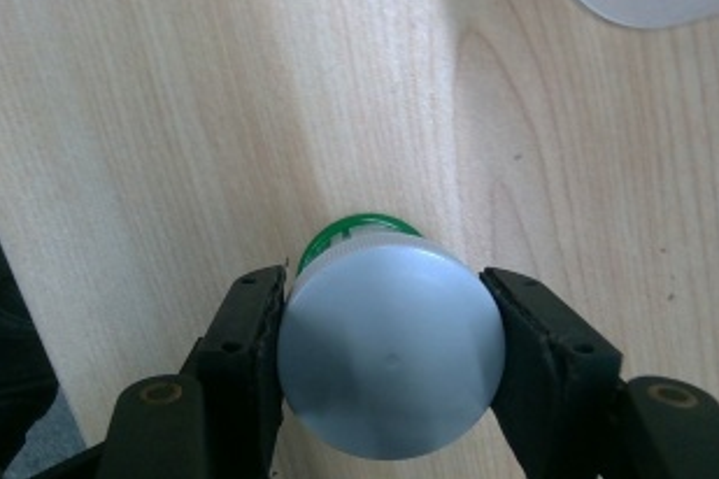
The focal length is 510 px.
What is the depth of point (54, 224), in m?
0.136
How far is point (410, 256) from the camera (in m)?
0.078
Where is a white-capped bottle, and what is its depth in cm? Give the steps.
Position in the image: (387, 354)
Endpoints: (286, 304), (495, 390)
Span in pixels = sqrt((495 - 286)^2 + (390 - 304)^2) = 226 px
Real span: about 3.7 cm
Depth = focal length * real span / span in pixels = 510 * 3.7 / 226 = 8.3 cm
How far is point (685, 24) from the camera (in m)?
0.128
